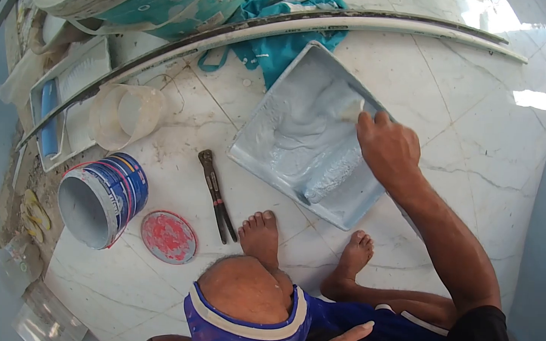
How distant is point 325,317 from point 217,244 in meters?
0.337

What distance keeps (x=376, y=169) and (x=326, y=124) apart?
0.680ft

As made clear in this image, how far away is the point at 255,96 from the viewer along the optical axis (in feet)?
1.635

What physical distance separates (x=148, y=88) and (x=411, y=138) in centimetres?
49.5

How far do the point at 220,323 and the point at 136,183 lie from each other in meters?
0.444

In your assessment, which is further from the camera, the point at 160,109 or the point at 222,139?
the point at 222,139

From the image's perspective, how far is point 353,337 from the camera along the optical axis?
16.9cm

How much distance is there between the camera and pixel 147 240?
1.933 feet

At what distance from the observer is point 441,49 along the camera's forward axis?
1.485 ft

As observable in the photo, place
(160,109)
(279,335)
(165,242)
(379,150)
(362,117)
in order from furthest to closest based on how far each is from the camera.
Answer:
1. (165,242)
2. (160,109)
3. (362,117)
4. (379,150)
5. (279,335)

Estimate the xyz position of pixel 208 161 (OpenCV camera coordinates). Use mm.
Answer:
(-150, -21, 524)

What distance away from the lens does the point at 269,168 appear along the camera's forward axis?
20.41 inches

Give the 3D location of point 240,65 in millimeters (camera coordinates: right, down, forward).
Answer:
(-74, -234, 479)

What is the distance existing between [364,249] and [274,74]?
505 mm

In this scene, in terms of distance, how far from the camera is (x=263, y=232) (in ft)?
1.848

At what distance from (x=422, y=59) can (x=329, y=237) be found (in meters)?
0.543

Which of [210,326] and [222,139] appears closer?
[210,326]

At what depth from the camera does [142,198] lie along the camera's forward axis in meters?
0.525

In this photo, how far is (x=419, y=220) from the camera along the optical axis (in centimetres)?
27.9

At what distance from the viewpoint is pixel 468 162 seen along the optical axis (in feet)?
1.759

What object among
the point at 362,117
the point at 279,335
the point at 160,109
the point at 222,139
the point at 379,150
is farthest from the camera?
the point at 222,139

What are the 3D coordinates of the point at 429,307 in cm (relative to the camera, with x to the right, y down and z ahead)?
(29.7, 25.9, 31.3)

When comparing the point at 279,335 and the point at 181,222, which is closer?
the point at 279,335
